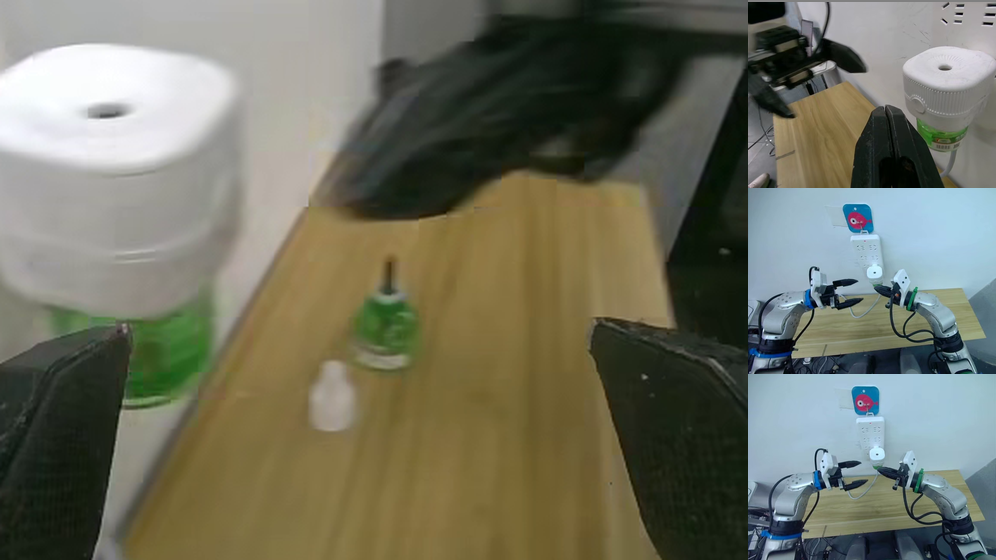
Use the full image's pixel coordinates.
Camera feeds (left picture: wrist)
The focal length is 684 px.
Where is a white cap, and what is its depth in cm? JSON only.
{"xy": [330, 395], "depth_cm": 42.6}
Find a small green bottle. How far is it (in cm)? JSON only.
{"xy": [386, 328], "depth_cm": 45.6}
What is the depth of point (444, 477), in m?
0.388
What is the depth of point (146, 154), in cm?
12.8
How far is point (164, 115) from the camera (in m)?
0.140
